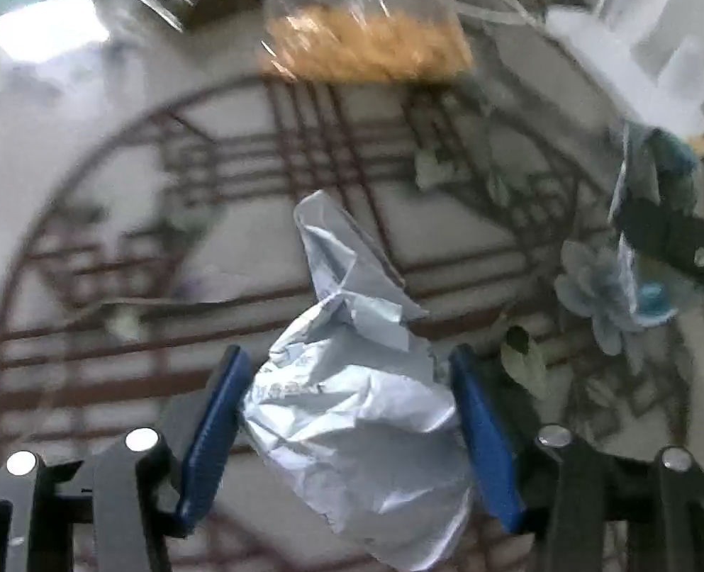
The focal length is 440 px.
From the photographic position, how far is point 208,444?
84 millimetres

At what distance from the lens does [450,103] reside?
0.31 metres

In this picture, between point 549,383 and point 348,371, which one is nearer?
point 348,371

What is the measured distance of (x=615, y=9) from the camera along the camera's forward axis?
1.152 ft

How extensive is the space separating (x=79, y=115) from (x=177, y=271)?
6.46 inches

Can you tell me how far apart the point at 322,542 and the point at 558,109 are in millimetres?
363

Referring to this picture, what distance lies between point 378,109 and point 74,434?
281 millimetres

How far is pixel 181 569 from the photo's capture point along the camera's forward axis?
0.16 meters

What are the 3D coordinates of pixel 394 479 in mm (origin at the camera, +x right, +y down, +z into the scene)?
(10, 45, 93)

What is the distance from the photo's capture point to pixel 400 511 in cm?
9.2

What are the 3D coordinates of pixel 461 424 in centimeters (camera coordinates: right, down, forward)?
(2.7, 3.5, 10.3)

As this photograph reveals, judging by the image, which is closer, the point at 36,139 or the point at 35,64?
the point at 36,139

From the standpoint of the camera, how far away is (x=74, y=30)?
0.30m

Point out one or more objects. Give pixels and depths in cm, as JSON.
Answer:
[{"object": "crumpled silver wrapper", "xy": [361, 408], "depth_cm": 9.3}]

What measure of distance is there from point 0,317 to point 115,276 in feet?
0.27

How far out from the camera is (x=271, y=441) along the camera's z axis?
0.09 metres

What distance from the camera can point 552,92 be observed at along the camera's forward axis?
33.7cm

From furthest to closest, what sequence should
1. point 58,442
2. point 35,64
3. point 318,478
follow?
point 35,64, point 58,442, point 318,478
